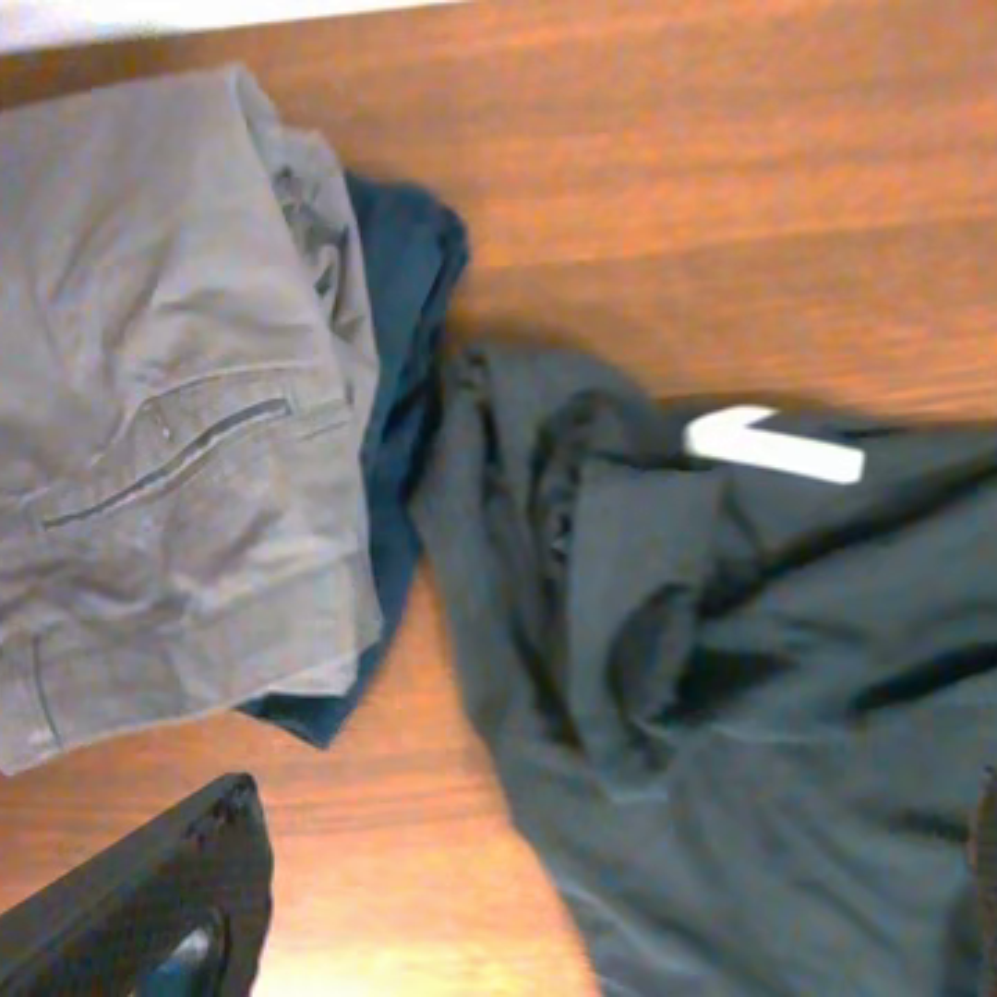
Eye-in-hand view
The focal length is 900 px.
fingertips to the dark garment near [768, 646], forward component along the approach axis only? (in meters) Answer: about 0.268 m
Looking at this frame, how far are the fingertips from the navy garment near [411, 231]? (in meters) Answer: about 0.369 m
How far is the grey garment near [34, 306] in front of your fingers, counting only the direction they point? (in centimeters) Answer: about 28.8 cm
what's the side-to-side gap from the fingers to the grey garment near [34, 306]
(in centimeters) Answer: left: 23.9 cm
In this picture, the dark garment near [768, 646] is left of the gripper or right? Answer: right
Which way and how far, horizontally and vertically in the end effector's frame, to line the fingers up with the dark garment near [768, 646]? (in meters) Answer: right: 0.065 m, down: 0.168 m
